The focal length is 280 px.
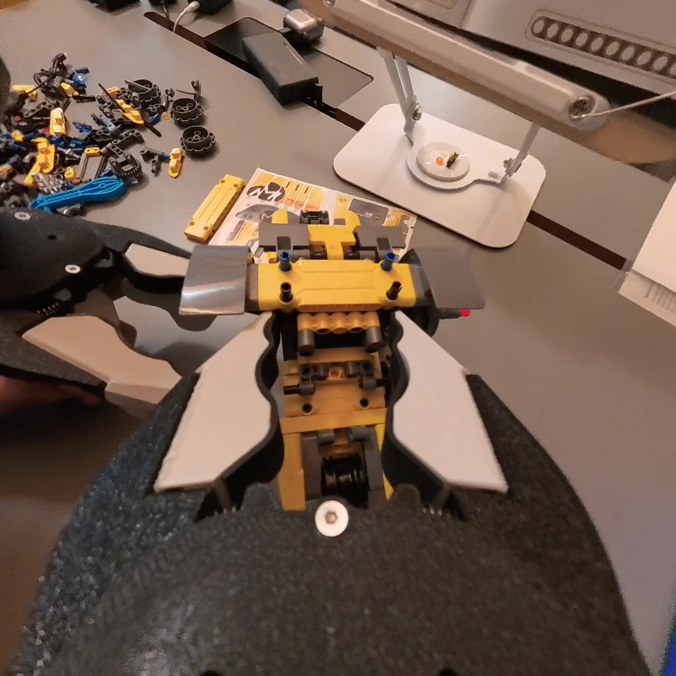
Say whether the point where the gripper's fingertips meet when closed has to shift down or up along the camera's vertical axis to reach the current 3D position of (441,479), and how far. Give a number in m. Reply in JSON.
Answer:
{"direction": "down", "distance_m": 0.046}

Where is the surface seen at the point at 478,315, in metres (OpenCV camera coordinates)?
(0.134, -0.022, 0.270)

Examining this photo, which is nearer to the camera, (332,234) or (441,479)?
(441,479)

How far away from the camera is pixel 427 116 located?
0.38 meters

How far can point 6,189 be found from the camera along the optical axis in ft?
0.96

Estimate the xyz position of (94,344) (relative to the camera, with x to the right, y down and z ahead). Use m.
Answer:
(-0.115, 0.003, 0.134)

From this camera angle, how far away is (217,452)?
0.222 ft

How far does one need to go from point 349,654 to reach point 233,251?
0.13 meters

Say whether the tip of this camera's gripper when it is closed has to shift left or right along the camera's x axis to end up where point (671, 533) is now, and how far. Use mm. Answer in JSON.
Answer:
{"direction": "right", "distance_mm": 241}

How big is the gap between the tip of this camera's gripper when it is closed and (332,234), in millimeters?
40

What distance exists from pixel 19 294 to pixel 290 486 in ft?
0.50

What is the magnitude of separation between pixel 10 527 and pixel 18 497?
18 millimetres

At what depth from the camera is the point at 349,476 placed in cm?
14.1

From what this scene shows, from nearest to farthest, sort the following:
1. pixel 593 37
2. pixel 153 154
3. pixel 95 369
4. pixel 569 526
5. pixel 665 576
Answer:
pixel 569 526 → pixel 95 369 → pixel 593 37 → pixel 665 576 → pixel 153 154

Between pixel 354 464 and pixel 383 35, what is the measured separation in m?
0.28

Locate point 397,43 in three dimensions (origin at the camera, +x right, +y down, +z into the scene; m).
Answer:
(0.043, -0.211, 0.203)

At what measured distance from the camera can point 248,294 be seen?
12.0cm

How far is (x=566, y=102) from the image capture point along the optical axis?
163 mm

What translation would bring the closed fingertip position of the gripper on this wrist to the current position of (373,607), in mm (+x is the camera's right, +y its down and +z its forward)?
(5, 54, -111)

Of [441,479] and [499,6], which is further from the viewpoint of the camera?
[499,6]

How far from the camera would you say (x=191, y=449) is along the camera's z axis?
0.07 m

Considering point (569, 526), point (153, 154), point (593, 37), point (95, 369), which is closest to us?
point (569, 526)

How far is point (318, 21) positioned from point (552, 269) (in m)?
0.49

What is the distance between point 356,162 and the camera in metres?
0.34

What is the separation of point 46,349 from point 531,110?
0.996 ft

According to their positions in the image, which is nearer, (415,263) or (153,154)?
(415,263)

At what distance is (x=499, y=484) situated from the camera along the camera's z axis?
2.43 inches
